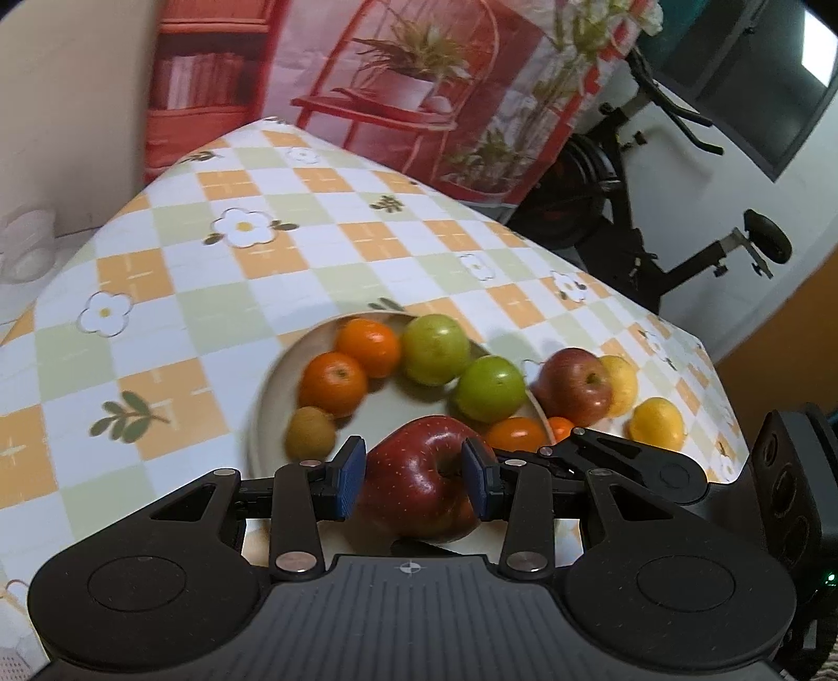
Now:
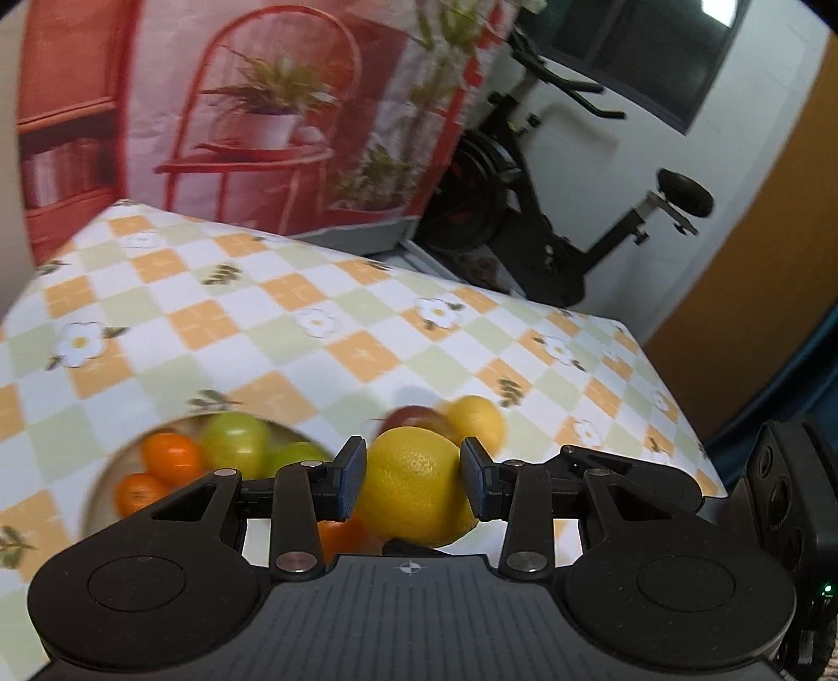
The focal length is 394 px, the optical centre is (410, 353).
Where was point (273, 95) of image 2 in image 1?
[416, 59]
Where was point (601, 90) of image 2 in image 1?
[709, 123]
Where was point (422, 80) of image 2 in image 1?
[548, 78]
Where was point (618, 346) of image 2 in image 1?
[698, 359]
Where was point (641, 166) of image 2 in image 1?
[729, 203]
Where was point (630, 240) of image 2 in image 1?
[710, 271]
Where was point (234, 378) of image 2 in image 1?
[408, 294]
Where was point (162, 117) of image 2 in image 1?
[310, 52]
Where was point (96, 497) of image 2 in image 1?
[280, 369]
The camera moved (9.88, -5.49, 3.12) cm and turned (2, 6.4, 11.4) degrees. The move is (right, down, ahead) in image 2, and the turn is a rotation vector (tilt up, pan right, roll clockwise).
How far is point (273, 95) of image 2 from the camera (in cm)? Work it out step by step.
Same point in image 1: (416, 59)
Lens distortion: too large to triangulate
Depth by eye ≈ 64.3 cm
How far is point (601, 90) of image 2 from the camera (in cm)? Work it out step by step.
Same point in image 1: (709, 123)
Lens distortion: too large to triangulate
Depth by eye ≈ 78.3 cm
